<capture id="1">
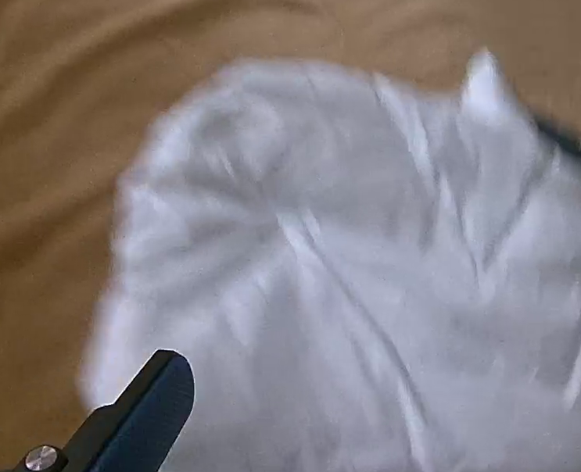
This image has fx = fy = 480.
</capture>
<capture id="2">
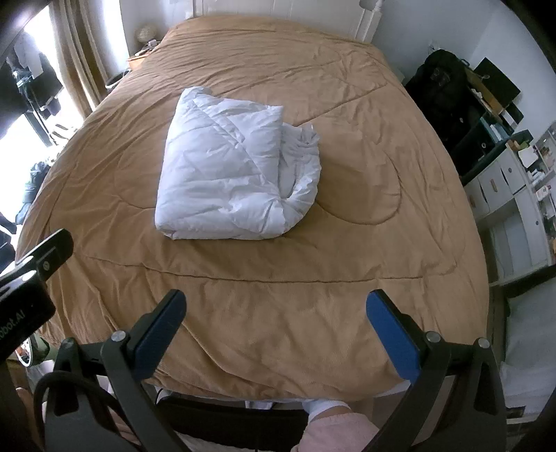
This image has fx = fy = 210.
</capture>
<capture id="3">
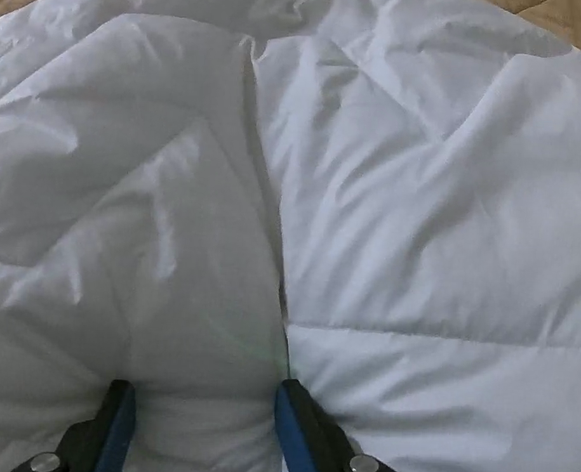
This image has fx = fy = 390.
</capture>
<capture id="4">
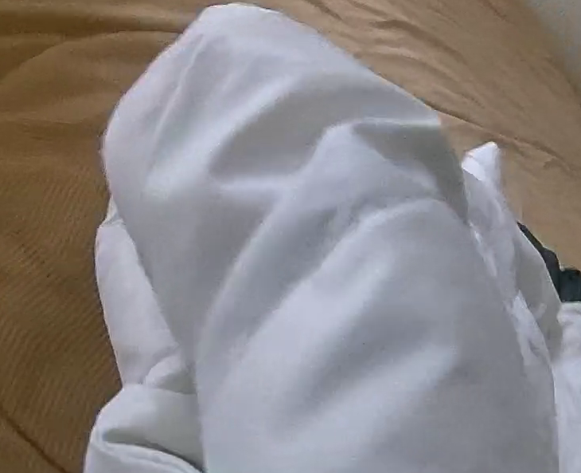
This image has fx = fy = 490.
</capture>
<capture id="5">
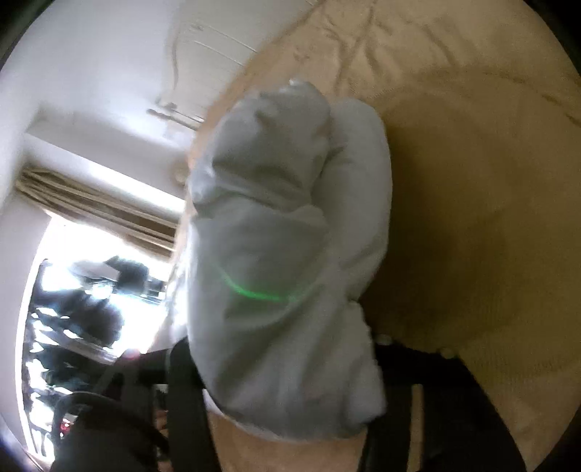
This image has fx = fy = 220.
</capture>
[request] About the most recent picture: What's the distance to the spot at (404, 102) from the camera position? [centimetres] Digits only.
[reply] 17.8
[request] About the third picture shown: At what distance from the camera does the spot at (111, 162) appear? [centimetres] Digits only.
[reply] 12.1
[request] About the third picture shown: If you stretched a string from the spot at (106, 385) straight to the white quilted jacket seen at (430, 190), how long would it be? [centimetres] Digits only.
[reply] 11.6
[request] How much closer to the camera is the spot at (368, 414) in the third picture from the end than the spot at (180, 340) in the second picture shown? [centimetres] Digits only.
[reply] 20.0
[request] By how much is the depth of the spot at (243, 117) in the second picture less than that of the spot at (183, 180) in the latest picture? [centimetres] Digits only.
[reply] 138.7
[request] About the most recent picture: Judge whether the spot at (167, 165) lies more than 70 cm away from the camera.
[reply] yes
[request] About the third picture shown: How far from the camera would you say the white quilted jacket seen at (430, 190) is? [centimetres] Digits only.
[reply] 11.5
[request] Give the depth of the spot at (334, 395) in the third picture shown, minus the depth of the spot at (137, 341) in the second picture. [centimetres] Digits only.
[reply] 4.2
